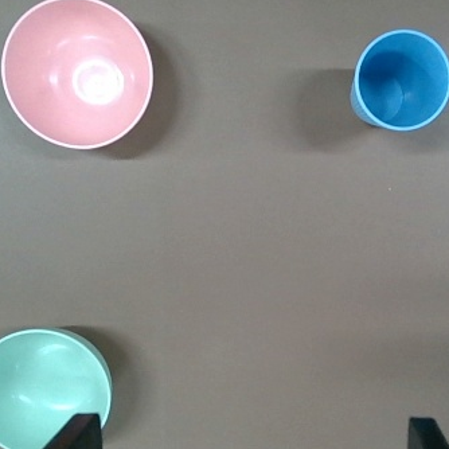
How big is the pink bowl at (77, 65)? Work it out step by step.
True size ≈ 13.4 cm
Edges: (25, 123), (128, 21)
Size in the image = √((128 − 25)² + (123 − 21)²) = 145 px
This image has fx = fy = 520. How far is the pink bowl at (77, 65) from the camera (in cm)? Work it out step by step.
Depth = focal length × true size / size in the image = 520 × 13.4 / 145 = 48.1 cm
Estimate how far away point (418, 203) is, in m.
0.56
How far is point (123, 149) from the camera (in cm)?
53.1
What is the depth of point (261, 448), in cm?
58.3
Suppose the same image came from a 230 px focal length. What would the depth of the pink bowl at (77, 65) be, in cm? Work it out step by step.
Depth = focal length × true size / size in the image = 230 × 13.4 / 145 = 21.3 cm
